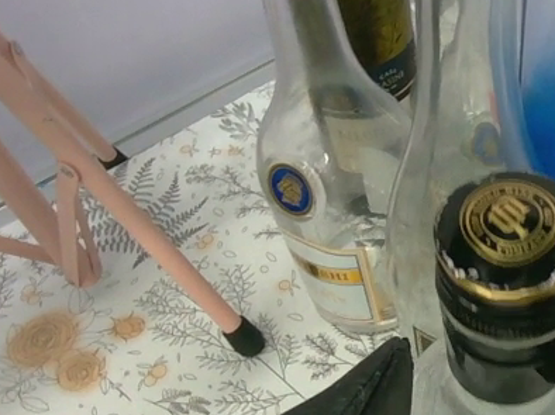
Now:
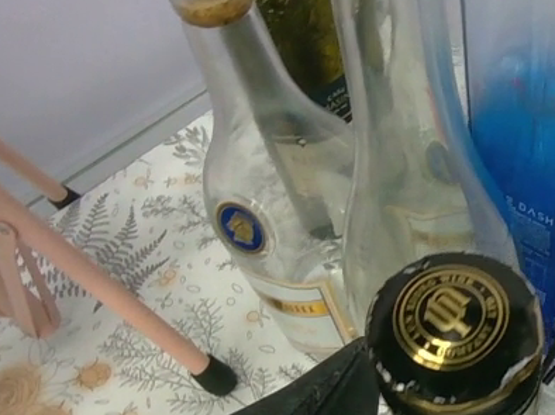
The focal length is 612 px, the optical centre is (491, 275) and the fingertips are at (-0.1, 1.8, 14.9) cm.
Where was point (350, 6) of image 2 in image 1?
out of view
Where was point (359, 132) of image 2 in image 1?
[419, 101]
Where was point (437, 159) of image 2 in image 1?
[484, 139]
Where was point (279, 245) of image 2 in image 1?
[324, 210]
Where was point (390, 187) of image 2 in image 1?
[441, 158]
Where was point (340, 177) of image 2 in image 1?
[385, 155]
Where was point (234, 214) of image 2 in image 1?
[285, 175]
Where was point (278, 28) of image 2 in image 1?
[342, 5]
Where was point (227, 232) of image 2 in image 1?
[276, 193]
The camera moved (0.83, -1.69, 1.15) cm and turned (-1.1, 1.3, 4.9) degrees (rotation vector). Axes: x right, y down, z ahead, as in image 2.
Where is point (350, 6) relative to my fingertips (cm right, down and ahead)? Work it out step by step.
Match in image 1: out of view, so can't triangulate
Depth by eye ≈ 15.4 cm
Right of the camera = (x − centre x) × depth ÷ focal length = (350 − 491) × 15.4 ÷ 612 = -3.5 cm
Down from the camera = (y − centre y) × depth ÷ focal length = (6 − 275) × 15.4 ÷ 612 = -6.8 cm
From the fingertips = (right, down, depth) − fingertips = (-3.5, -6.8, 15.4) − (-0.1, 1.8, 14.9) = (-3.4, -8.6, 0.5) cm
Between the fingers? no
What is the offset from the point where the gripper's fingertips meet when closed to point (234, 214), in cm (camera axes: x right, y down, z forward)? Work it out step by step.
Match in image 1: (285, 175)
Lens distortion: small
Without the rotation = (285, 175) rotated by (1.1, -1.3, -4.9) degrees = (260, 181)
Parallax in y = 181 − 214 = -33 px
Pixels from centre = 181 − 275 = -94 px
Depth = (focal length × move down − pixels from centre × move ahead) ÷ parallax = (612 × (-1.69) − (-94) × 1.15) ÷ (-33) = (-1034.28 − (-108.1)) ÷ (-33) = -926.18 ÷ (-33) = 28.1 cm
Right of the camera = (x − centre x) × depth ÷ focal length = (234 − 491) × 28.1 ÷ 612 = -11.8 cm
Down from the camera = (y − centre y) × depth ÷ focal length = (214 − 275) × 28.1 ÷ 612 = -2.8 cm
From the fingertips = (right, down, depth) − fingertips = (-11.8, -2.8, 28.1) − (-0.1, 1.8, 14.9) = (-11.7, -4.6, 13.2) cm
Between the fingers? no
